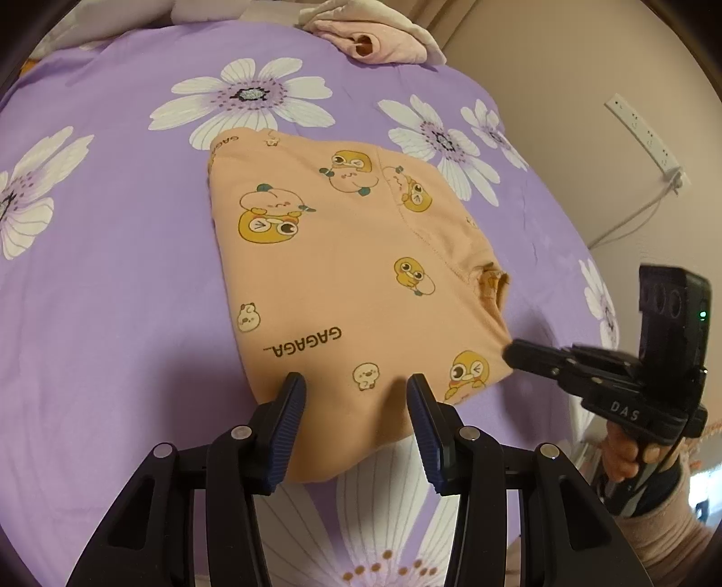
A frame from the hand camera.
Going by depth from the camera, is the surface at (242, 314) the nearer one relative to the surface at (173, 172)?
Yep
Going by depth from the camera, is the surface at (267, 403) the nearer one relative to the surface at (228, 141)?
Yep
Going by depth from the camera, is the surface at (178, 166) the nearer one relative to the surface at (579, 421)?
Yep
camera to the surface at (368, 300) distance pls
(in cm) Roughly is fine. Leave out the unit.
15
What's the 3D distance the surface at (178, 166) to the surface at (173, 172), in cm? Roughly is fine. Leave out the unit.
1
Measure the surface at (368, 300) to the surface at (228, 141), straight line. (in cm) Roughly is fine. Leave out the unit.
16
